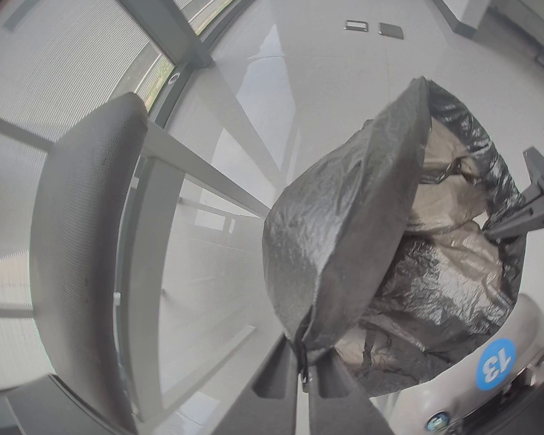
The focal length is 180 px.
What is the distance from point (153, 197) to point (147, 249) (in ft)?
0.15

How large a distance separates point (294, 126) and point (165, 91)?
0.66 m

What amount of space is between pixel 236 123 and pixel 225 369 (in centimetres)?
84.8

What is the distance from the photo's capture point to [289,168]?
0.54 meters

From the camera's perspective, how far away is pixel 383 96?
1.641 feet

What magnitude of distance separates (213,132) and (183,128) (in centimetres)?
16.7

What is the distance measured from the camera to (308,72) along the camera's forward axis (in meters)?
0.60

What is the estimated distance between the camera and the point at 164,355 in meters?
0.56

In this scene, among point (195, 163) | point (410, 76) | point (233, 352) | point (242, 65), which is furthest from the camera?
point (242, 65)

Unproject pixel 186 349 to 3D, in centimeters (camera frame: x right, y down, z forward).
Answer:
(-32.0, 45.9, 54.2)

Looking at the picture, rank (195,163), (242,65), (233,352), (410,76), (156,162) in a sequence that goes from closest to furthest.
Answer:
(156,162) → (195,163) → (233,352) → (410,76) → (242,65)

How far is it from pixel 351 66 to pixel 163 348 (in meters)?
1.31

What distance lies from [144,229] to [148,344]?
0.12 meters

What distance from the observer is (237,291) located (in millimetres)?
525

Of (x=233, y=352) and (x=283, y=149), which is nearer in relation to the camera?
(x=233, y=352)

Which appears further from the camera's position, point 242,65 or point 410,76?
point 242,65

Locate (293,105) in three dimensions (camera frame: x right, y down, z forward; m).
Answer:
(0.064, -0.387, 0.583)

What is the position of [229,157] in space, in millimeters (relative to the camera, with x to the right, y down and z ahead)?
(-146, -201, 611)

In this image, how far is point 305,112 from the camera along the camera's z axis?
22.25 inches

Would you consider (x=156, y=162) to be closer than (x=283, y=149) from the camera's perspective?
Yes

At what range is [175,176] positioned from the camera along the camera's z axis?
17.8 centimetres

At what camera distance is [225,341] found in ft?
1.67

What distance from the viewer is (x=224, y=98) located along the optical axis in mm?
677
